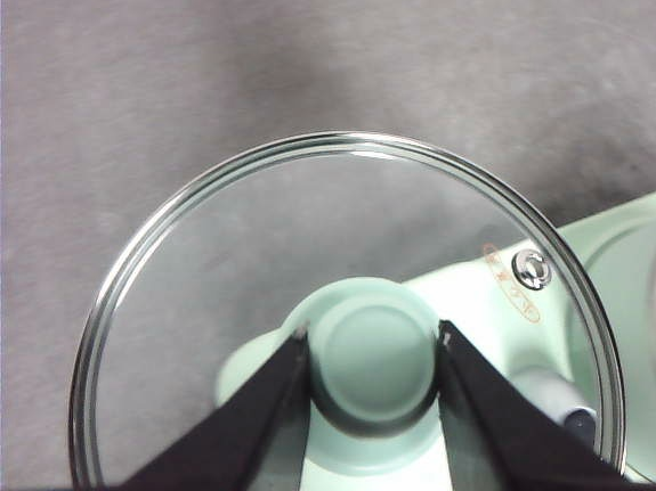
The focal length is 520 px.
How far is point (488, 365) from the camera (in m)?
0.098
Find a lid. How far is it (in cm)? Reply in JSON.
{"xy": [308, 212], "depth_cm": 35.2}
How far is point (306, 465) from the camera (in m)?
0.126
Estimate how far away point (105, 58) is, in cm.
37.8
